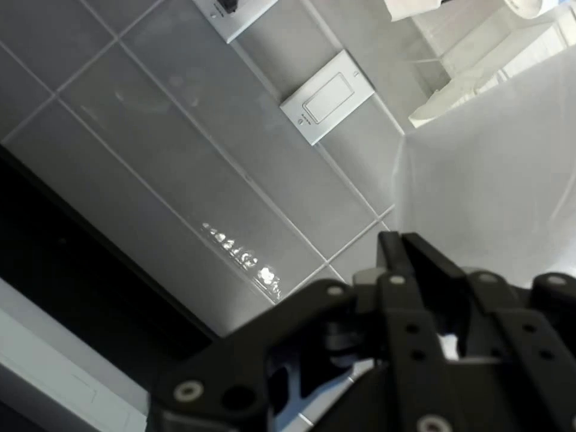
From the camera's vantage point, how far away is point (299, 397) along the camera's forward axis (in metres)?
0.11

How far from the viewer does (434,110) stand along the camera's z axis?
0.55 m

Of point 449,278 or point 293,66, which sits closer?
point 449,278

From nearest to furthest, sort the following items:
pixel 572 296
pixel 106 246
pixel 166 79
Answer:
pixel 572 296, pixel 166 79, pixel 106 246

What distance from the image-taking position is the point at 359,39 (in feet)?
1.86

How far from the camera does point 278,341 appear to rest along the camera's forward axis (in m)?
0.10

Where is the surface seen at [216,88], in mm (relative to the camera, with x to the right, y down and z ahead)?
(-91, -165, 578)

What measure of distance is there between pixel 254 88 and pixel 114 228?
278mm

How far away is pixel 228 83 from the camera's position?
0.58m

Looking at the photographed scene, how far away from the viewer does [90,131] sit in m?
0.59

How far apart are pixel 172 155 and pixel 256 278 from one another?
0.706 feet

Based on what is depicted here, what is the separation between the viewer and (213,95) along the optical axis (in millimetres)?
581

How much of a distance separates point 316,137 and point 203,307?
309 millimetres

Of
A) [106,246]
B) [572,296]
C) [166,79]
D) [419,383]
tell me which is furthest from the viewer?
[106,246]

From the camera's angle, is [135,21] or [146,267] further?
[146,267]

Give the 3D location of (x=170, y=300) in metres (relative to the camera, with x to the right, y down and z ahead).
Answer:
(-0.179, 0.130, 0.689)

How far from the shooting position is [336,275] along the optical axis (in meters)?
0.68

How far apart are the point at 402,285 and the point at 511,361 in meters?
0.04

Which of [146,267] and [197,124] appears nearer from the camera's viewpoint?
[197,124]

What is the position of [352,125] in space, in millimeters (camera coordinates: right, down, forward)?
(90, -126, 604)

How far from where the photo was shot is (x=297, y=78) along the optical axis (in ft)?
1.90

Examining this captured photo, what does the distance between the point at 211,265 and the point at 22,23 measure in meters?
0.38

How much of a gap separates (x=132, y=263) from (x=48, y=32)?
31.9cm
